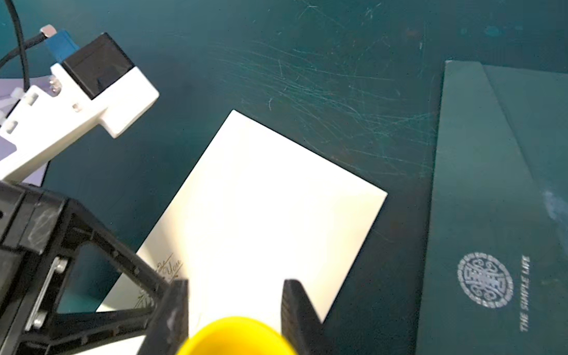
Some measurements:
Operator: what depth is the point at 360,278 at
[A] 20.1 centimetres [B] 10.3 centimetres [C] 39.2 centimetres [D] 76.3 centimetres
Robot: [A] 20.1 centimetres
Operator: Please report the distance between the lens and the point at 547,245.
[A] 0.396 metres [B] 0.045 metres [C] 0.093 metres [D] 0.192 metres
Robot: [D] 0.192 metres
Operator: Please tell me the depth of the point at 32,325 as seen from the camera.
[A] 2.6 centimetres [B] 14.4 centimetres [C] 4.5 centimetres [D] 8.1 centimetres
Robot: [B] 14.4 centimetres
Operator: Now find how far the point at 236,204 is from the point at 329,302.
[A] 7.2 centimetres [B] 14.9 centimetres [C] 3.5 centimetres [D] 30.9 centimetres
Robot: [A] 7.2 centimetres
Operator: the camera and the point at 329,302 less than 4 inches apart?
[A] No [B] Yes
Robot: [A] No
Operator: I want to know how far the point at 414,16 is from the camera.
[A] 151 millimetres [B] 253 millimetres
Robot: [B] 253 millimetres
